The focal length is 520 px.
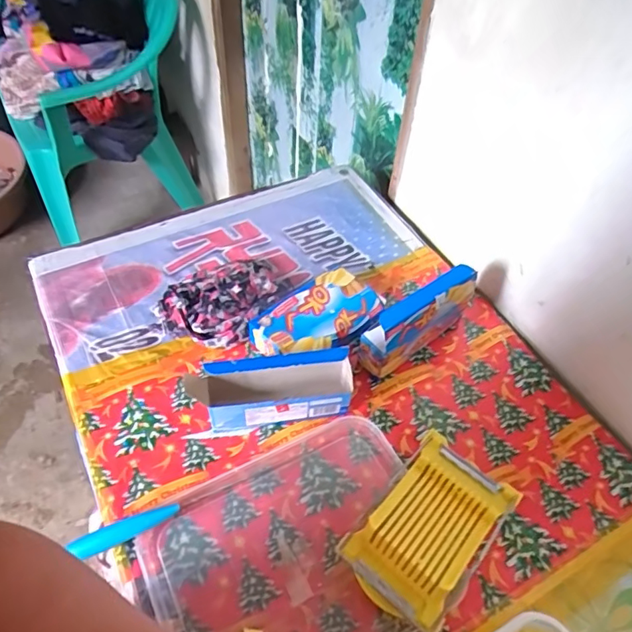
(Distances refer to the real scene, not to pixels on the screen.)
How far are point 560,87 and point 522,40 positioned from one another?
0.081 meters

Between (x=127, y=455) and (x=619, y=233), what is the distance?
63.1 centimetres

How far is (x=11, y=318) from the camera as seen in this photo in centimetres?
159.3

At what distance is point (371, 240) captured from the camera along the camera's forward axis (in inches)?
35.21

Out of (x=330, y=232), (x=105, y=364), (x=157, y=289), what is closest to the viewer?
(x=105, y=364)

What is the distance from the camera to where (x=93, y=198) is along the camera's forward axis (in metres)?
2.003

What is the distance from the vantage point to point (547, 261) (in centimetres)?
69.8

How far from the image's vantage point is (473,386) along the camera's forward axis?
28.25 inches

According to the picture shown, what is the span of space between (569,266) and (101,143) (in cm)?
130.3

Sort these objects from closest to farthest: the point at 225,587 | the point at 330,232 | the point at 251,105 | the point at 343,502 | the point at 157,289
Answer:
the point at 225,587
the point at 343,502
the point at 157,289
the point at 330,232
the point at 251,105

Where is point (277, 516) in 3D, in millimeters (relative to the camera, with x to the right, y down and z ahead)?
(-44, 230, 594)

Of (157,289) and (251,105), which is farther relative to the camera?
(251,105)

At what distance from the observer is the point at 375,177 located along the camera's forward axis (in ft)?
3.694

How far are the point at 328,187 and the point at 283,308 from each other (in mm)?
341

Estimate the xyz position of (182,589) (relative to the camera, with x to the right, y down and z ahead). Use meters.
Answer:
(-0.140, 0.287, 0.544)

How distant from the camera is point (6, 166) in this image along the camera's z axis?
69.92 inches

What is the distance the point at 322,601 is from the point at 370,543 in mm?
77

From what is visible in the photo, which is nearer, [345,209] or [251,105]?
[345,209]

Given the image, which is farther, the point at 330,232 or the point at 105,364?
the point at 330,232

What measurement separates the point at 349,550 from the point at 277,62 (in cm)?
122.8

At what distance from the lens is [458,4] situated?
27.41 inches

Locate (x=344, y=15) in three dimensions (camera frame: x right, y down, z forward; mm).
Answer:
(57, -608, 1049)

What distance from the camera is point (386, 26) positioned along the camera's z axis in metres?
0.966
